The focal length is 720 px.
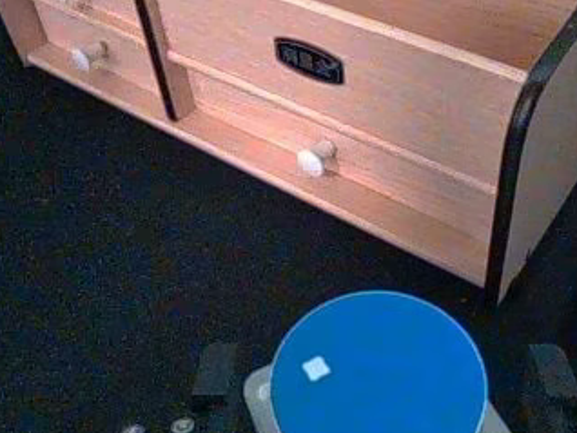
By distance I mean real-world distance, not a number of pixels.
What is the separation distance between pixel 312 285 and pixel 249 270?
2.5cm

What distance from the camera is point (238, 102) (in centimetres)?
30.4

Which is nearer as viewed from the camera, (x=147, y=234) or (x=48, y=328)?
(x=48, y=328)

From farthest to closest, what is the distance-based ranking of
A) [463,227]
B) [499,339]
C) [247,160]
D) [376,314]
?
[247,160]
[463,227]
[499,339]
[376,314]

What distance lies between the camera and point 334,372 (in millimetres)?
179

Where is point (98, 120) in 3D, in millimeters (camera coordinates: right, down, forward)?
(-90, -46, 347)

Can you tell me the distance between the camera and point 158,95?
34.2 cm

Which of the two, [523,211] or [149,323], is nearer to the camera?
[523,211]

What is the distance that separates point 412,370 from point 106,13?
22.7 centimetres

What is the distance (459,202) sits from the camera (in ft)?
0.832

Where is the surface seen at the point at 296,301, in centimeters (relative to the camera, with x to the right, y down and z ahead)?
(0.3, 3.0, 26.3)

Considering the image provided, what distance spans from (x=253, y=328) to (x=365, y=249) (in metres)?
0.053

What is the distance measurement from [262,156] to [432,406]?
0.160 m

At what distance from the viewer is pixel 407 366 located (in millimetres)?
177

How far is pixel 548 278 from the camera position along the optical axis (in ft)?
0.839

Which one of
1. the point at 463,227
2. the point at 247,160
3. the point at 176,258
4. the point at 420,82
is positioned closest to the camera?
the point at 420,82

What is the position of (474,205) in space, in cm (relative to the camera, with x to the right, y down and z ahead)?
(6.6, -0.4, 25.0)

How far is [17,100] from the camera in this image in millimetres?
364

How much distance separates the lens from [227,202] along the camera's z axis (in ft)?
0.988

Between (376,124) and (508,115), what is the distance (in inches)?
2.16

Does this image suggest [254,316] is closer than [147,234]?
Yes

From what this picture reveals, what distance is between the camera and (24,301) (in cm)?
27.9

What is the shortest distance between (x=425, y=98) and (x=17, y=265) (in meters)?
0.172
